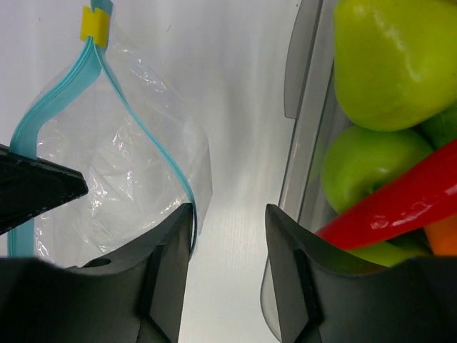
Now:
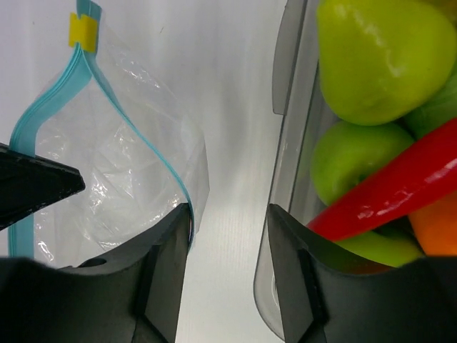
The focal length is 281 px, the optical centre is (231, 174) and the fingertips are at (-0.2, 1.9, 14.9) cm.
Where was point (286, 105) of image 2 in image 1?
[299, 108]
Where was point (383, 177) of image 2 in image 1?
[400, 187]
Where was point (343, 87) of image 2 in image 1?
[359, 91]
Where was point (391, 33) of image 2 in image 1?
[414, 36]
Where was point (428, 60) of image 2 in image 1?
[452, 65]
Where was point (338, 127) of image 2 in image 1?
[350, 132]
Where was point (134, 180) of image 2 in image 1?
[135, 182]
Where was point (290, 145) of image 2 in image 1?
[303, 150]
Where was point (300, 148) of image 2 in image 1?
[313, 152]
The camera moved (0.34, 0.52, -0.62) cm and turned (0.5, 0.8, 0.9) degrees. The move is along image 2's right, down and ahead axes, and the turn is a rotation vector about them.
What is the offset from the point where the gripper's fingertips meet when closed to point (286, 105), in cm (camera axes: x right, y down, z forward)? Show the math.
In image 1: (299, 108)
Lens distortion: small
Corrected for the turn = (299, 108) rotated by (-0.5, -0.8, -0.9) degrees = (294, 110)
Shift in x = 294 - 286 = 8 px, too small to triangulate
Estimated depth ~ 19.0 cm
Right of the camera = (x - centre x) * depth / focal length = (286 - 231) * 19.0 / 281 = 3.7 cm
Down from the camera = (y - centre y) * depth / focal length = (105 - 174) * 19.0 / 281 = -4.7 cm
Offset = (right, down, depth) - fingertips = (3.7, -4.7, 19.0) - (-0.2, 1.9, 14.9) = (3.9, -6.6, 4.1) cm
Would the fingertips close on that exact spot? no
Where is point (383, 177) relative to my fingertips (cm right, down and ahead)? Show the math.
In image 1: (400, 187)
Lens distortion: small
Corrected for the turn = (400, 187) rotated by (-0.5, -0.8, -0.9) degrees = (395, 187)
Shift in x = 395 - 383 = 12 px
Pixels from centre = 395 - 231 = 164 px
Depth = (focal length * move right - pixels from centre * move ahead) / shift = (281 * 0.34 - 164 * (-0.62)) / 12 = (95.54 - (-101.68)) / 12 = 197.22 / 12 = 16.4 cm
Right of the camera = (x - centre x) * depth / focal length = (383 - 231) * 16.4 / 281 = 8.9 cm
Down from the camera = (y - centre y) * depth / focal length = (177 - 174) * 16.4 / 281 = 0.2 cm
Offset = (right, down, depth) - fingertips = (8.9, 0.2, 16.4) - (-0.2, 1.9, 14.9) = (9.1, -1.7, 1.5) cm
Would the fingertips close on that exact spot? no
